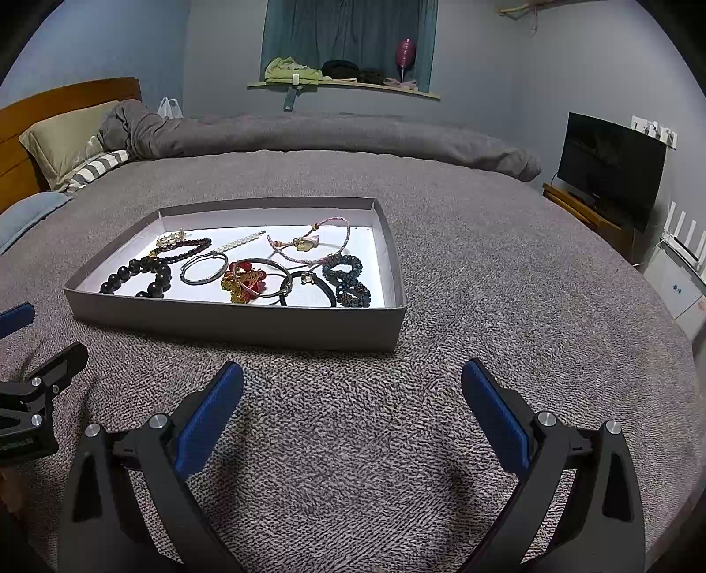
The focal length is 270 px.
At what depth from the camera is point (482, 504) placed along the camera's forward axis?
92 millimetres

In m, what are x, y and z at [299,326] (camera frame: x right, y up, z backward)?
(-0.027, -0.021, -0.146)

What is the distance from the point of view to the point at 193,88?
5.218ft

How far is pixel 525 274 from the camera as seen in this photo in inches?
9.73

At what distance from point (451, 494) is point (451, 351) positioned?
0.09 metres

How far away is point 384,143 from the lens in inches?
28.88

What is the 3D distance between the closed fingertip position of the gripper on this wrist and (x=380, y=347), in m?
0.03

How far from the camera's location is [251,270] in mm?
206

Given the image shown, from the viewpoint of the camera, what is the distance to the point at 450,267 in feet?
0.81

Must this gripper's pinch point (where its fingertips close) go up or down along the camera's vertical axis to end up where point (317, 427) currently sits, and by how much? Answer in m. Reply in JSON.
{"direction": "down", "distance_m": 0.033}

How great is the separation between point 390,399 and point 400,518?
0.07 meters

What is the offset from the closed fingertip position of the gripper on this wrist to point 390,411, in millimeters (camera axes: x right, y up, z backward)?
(21, -29, -4)

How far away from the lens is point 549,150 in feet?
4.44

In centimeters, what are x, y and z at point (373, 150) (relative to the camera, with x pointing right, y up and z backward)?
(7.3, 42.0, -74.4)

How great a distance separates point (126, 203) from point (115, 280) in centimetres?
36.5

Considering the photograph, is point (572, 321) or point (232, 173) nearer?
point (572, 321)

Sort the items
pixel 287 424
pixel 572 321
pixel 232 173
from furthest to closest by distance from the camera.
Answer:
pixel 232 173
pixel 572 321
pixel 287 424

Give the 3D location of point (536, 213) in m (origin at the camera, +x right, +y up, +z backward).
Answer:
(0.389, 0.157, -0.454)

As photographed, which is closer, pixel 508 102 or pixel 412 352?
pixel 412 352

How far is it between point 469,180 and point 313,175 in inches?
15.20

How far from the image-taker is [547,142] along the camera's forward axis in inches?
53.28

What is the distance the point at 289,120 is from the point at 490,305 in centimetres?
82.8

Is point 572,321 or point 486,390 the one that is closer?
point 486,390

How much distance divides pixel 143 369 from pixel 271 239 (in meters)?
0.19

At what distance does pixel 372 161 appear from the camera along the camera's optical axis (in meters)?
0.65

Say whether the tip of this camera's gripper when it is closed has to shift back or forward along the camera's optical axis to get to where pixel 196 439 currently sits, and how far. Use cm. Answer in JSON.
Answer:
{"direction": "back", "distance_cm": 6.7}

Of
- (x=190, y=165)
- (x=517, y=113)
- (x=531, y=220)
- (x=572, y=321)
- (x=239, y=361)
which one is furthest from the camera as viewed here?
(x=517, y=113)
